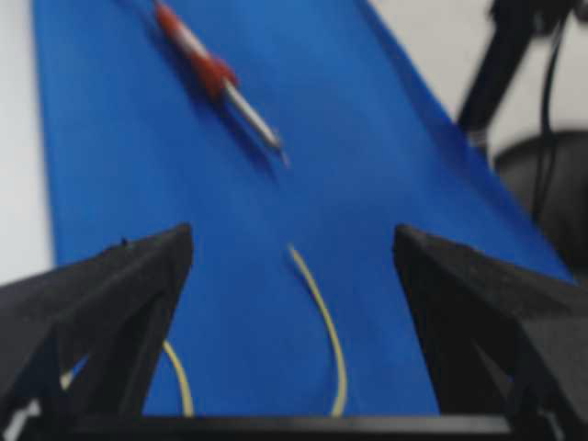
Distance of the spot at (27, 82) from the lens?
43.1 cm.
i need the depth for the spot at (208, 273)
35.7 cm.
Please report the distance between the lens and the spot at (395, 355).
33.5 cm.
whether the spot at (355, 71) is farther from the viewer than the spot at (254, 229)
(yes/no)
Yes.
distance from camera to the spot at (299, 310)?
34.7 cm.
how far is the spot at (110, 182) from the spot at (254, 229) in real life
10.2 cm.
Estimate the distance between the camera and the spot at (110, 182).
38.7 cm.
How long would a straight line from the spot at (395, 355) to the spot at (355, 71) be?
23.0 cm.
